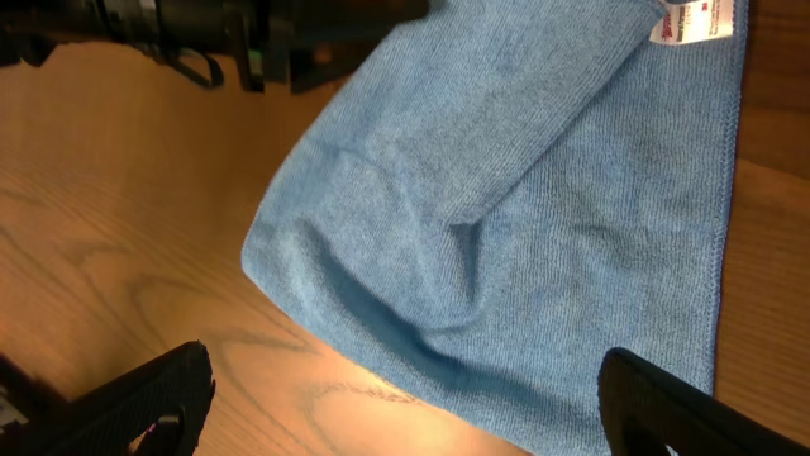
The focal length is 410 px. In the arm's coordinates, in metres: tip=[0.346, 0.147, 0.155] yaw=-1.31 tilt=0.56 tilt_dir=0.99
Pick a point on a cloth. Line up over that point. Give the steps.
Cloth: at (485, 242)
Spot straight below the gripper: (506, 279)
Error right in the picture ≈ -0.013 m
Error up in the picture ≈ 0.022 m
Picture right, in the arm's axes = (cos(yaw), sin(yaw)) = (cos(-1.31), sin(-1.31)) = (0.258, -0.966)
Picture up, in the arm's axes = (-sin(yaw), cos(yaw)) = (0.966, 0.258)
Move = error right × picture right + error up × picture up = -0.013 × (0.258, -0.966) + 0.022 × (0.966, 0.258) = (0.018, 0.018) m
Goal = tip + move = (0.346, 0.147) + (0.018, 0.018) = (0.364, 0.165) m
Length of the move = √(0.018² + 0.018²) = 0.025 m
Already lined up (within 0.02 m)? 0.025 ≥ 0.02, so no
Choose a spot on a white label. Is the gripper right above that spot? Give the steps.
White label: at (699, 20)
Spot straight below the gripper: (506, 279)
Error right in the picture ≈ 0.093 m
Error up in the picture ≈ 0.137 m
Picture right, in the arm's axes = (cos(yaw), sin(yaw)) = (cos(-1.31), sin(-1.31)) = (0.258, -0.966)
Picture up, in the arm's axes = (-sin(yaw), cos(yaw)) = (0.966, 0.258)
Move = error right × picture right + error up × picture up = 0.093 × (0.258, -0.966) + 0.137 × (0.966, 0.258) = (0.156, -0.054) m
Goal = tip + move = (0.346, 0.147) + (0.156, -0.054) = (0.502, 0.093) m
Length of the move = √(0.156² + (-0.054)²) = 0.165 m
Lined up (within 0.02 m)? 0.165 ≥ 0.02, so no
